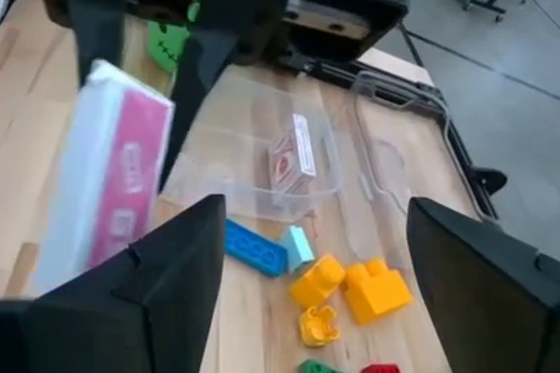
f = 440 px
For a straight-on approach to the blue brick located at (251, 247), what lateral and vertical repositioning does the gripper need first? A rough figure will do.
Left: 0.04 meters and down: 0.21 meters
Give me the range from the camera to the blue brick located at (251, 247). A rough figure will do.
0.46 meters
